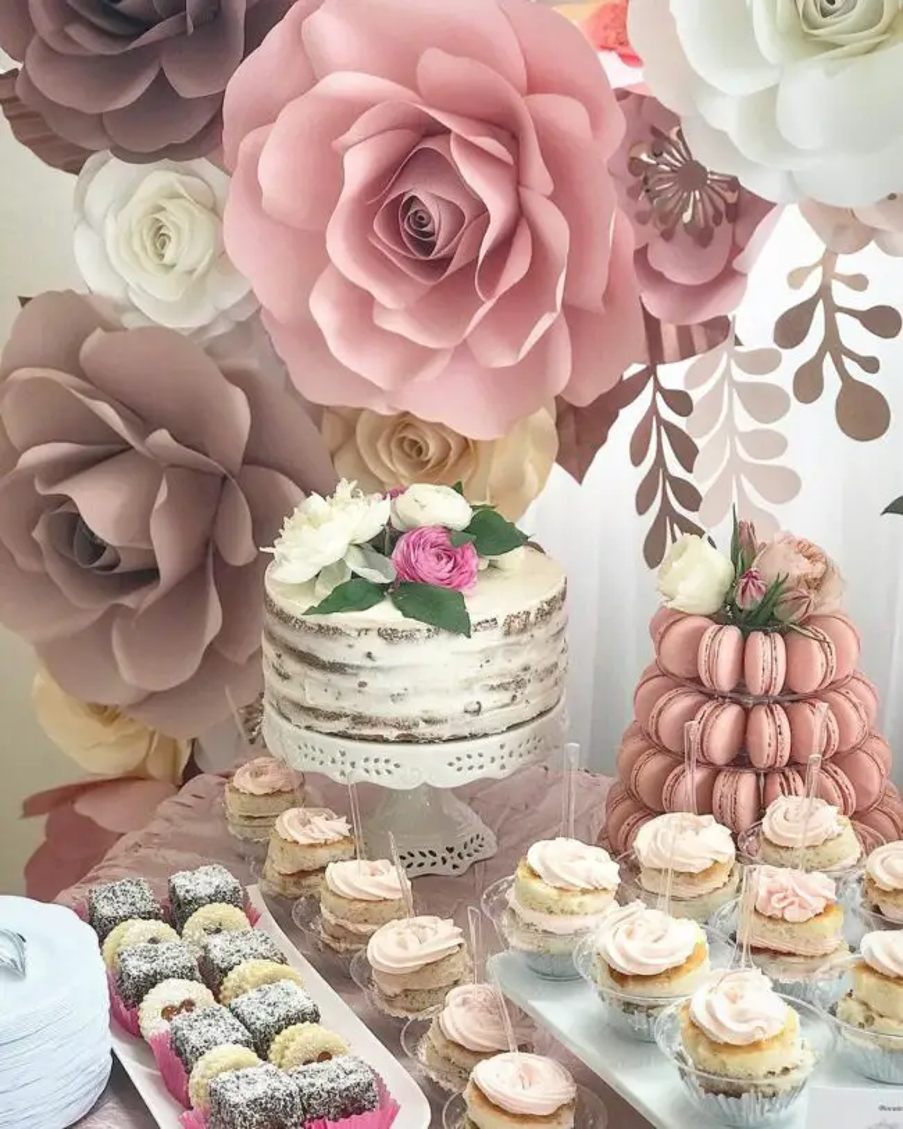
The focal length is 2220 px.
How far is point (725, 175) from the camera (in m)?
1.651
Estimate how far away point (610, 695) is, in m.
1.835
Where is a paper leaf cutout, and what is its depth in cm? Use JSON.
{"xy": [736, 440], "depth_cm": 170.8}
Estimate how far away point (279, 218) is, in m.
1.715
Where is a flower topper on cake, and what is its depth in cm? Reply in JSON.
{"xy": [395, 552], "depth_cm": 155.8}
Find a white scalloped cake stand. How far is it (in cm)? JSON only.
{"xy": [421, 783], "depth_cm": 156.6}
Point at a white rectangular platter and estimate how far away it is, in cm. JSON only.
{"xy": [332, 1019], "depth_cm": 147.1}
